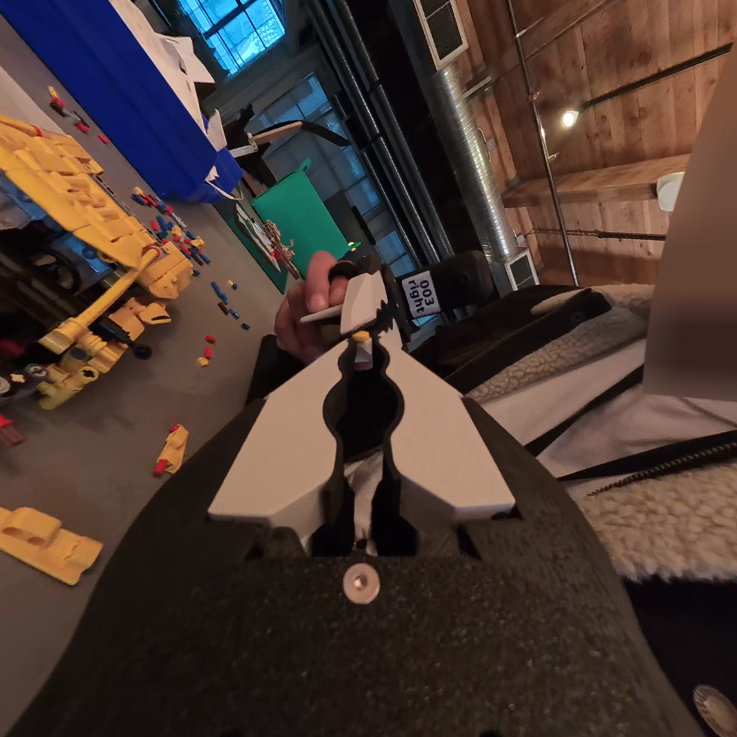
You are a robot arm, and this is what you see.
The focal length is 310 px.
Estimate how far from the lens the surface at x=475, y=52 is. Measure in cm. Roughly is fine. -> 336 centimeters
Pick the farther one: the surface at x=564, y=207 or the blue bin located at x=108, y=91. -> the surface at x=564, y=207
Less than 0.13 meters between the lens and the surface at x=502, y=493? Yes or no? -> yes
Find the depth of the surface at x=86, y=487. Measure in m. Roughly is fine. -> 0.14 meters
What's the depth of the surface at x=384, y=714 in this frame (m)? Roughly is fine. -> 0.04 meters
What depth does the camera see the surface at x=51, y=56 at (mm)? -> 347 millimeters
